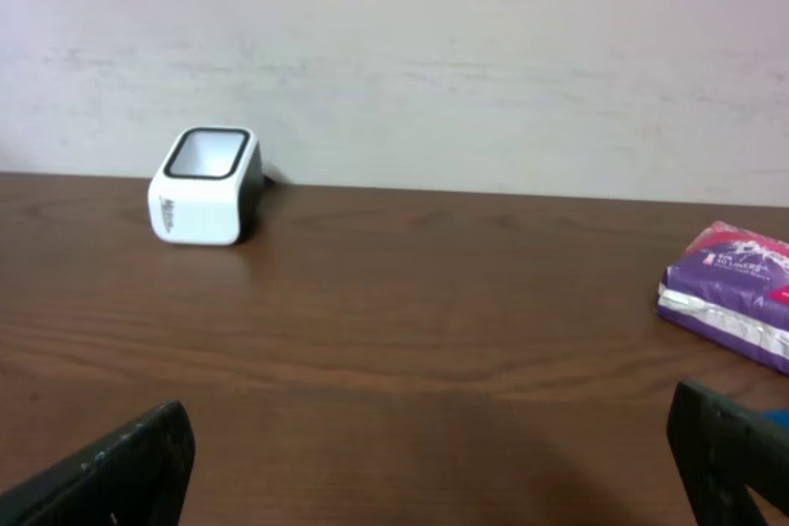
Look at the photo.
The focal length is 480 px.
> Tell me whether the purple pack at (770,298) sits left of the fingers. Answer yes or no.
No
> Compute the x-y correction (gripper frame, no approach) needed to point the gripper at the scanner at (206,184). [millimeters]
Left 200 millimeters, down 47 millimeters
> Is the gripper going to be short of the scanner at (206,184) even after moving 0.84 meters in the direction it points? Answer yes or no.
No
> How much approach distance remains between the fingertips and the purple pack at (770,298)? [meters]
0.227 meters
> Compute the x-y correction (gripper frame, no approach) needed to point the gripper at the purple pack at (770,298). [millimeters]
Right 253 millimeters, down 94 millimeters
